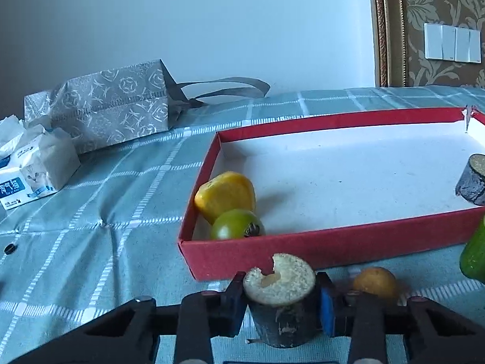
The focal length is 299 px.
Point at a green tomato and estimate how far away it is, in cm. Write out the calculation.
Pixel: (236, 223)
Opposite edges: (212, 226), (261, 222)
Apparent span = √((261 - 212)² + (226 - 222)²) = 49 px
Physical span ≈ 3.0 cm
Depth = focal length × physical span / apparent span = 299 × 3.0 / 49 = 18.3 cm
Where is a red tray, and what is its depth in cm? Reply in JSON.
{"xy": [324, 247], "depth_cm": 16.7}
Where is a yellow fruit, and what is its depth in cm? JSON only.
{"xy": [227, 193], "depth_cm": 20.4}
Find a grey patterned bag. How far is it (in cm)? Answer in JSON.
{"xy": [105, 101], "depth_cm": 40.1}
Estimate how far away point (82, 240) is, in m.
0.232
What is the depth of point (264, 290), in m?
0.126
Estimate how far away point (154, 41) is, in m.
0.605
